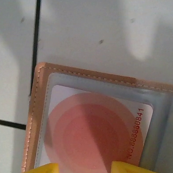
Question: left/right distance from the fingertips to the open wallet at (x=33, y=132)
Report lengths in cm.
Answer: Left 3.4 cm

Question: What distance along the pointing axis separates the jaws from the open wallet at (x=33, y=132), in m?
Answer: About 0.029 m

